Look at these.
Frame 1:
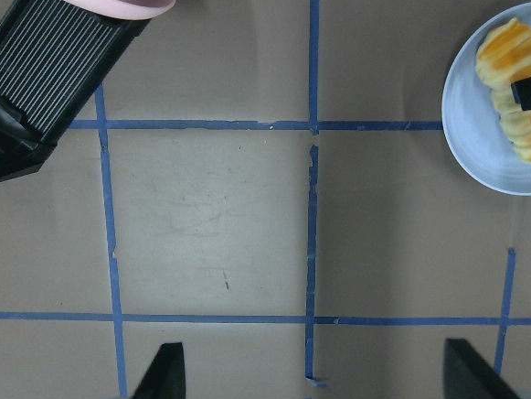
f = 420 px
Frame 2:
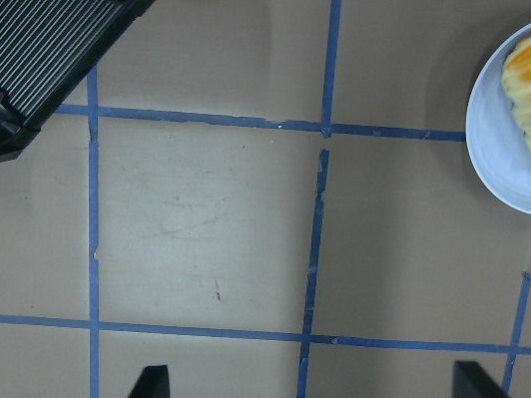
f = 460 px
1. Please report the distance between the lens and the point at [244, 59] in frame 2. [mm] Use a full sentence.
The range from the camera to the point at [244, 59] in frame 2 is 467 millimeters.
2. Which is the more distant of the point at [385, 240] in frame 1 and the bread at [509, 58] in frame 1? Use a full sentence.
Of the point at [385, 240] in frame 1 and the bread at [509, 58] in frame 1, the one sitting further away is the point at [385, 240] in frame 1.
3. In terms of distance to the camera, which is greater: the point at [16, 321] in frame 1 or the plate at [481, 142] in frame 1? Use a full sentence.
Measured from the camera, the farther of the point at [16, 321] in frame 1 and the plate at [481, 142] in frame 1 is the point at [16, 321] in frame 1.
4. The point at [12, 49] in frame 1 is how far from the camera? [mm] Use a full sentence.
The depth of the point at [12, 49] in frame 1 is 456 millimeters.
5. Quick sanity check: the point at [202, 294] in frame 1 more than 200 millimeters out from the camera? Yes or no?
Yes
